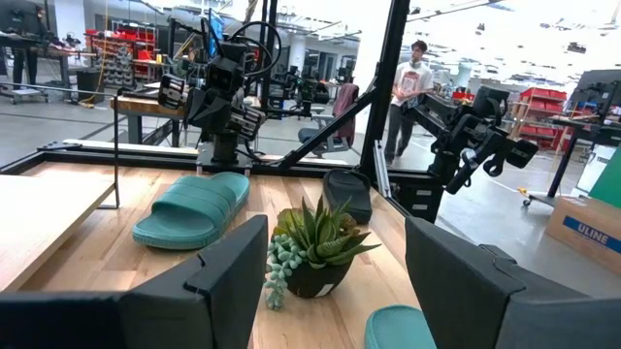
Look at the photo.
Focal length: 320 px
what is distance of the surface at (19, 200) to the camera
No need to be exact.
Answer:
~39 cm
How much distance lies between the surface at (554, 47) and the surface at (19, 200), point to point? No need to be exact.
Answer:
~578 cm
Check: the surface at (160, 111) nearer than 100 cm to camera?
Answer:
nope
